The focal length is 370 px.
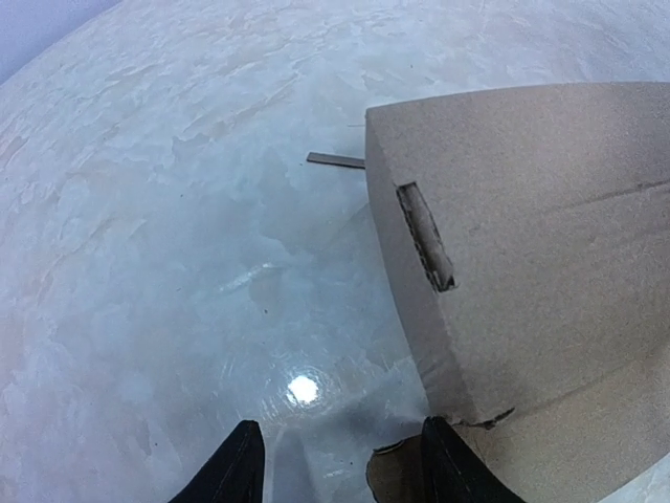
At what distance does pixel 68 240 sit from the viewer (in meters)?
0.16

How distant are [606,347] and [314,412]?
0.09 meters

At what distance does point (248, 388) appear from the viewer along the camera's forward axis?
123mm

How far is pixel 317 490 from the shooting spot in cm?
10.5

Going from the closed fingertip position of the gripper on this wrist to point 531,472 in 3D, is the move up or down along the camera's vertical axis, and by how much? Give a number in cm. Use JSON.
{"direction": "down", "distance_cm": 2.5}

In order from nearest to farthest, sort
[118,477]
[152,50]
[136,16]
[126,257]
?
[118,477] < [126,257] < [152,50] < [136,16]

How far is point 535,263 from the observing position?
0.264ft

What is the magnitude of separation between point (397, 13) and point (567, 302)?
0.769 ft

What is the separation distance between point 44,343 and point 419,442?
170 mm

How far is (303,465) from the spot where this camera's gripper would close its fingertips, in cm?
2.8

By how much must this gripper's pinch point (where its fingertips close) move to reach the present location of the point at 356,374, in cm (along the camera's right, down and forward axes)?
(0.6, -0.9, 2.8)

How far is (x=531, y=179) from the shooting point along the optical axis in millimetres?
90

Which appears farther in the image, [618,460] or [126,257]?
[126,257]

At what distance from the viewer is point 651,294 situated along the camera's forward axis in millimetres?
72

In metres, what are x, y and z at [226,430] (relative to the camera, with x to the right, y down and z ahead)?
(-0.038, 0.062, 0.116)

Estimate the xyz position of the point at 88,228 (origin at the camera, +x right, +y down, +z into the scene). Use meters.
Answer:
(-0.128, -0.012, 0.161)

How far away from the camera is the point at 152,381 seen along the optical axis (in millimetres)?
126

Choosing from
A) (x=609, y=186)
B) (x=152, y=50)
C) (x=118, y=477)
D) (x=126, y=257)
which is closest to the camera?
(x=609, y=186)

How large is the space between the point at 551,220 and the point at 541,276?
16 millimetres

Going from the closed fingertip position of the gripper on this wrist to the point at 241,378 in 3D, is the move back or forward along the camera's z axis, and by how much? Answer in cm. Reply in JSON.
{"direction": "forward", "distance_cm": 3.0}

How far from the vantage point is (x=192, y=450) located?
0.11 metres

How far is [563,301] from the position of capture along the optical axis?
0.08 meters

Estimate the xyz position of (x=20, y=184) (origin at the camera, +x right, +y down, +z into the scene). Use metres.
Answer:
(-0.217, -0.046, 0.186)

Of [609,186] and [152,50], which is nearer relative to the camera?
[609,186]

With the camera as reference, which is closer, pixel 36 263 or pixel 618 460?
pixel 618 460

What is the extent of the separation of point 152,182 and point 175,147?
24mm
